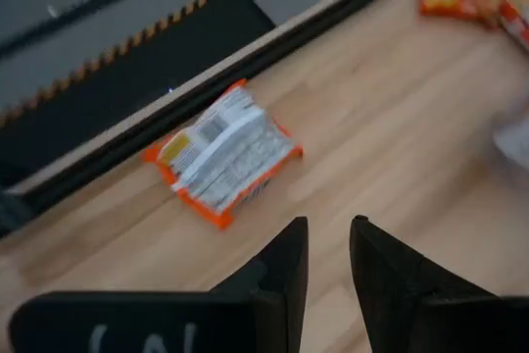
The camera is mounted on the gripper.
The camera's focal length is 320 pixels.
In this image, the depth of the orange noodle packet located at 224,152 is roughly three hundred thirty-three millimetres.
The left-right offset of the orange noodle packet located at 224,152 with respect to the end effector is ninety-five millimetres left.
